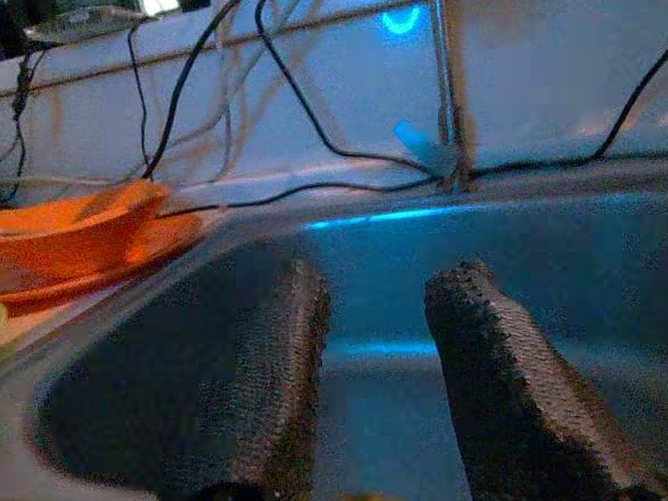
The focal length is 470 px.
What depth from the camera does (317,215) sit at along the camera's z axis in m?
0.497

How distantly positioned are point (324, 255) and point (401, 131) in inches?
5.83

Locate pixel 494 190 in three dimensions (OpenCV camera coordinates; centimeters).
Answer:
(16.1, -6.0, 45.5)

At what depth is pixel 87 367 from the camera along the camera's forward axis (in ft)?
0.966

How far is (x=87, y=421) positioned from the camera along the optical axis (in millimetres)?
279

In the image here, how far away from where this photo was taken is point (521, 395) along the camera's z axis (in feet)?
0.207

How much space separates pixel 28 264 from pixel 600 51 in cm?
55.8

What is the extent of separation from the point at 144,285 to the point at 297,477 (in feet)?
1.164

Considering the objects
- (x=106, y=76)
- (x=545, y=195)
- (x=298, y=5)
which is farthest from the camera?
(x=106, y=76)

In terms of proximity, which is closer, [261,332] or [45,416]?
[261,332]

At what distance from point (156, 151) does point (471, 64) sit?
0.391 m

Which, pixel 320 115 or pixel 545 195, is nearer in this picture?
pixel 545 195

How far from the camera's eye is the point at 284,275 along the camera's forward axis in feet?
0.301

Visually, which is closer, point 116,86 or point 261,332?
point 261,332

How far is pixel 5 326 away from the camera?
0.350 metres

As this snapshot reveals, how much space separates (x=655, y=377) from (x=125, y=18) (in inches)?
25.63

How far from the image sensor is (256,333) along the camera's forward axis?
0.239ft

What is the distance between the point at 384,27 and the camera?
47.0cm

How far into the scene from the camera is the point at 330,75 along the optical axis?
50.4 cm

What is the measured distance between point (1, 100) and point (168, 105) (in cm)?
26.8

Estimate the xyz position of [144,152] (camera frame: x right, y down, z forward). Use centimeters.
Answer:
(-24.2, -12.5, 59.0)

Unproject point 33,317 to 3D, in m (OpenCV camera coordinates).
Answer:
(-0.232, 0.052, 0.360)

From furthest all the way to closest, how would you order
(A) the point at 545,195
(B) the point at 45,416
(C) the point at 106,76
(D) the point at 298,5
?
(C) the point at 106,76
(D) the point at 298,5
(A) the point at 545,195
(B) the point at 45,416
